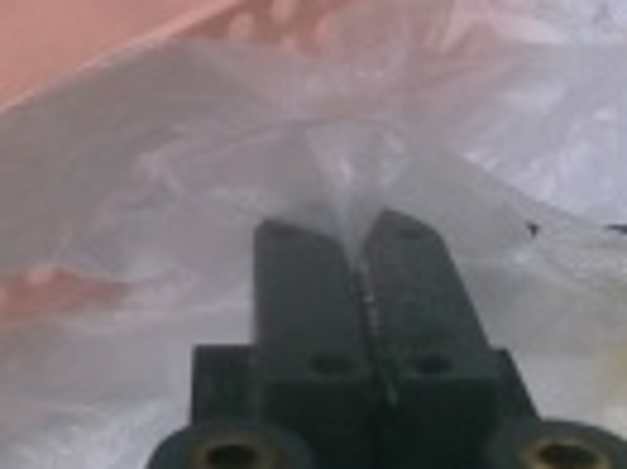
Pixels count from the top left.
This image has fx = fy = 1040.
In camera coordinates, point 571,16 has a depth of 32.3 cm.
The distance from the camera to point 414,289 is 9.5 cm.
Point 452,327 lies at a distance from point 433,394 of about 1.0 cm.
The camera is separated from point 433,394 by 7.9 cm.
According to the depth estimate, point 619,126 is 31.3 cm from the camera.
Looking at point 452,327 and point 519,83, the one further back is point 519,83.
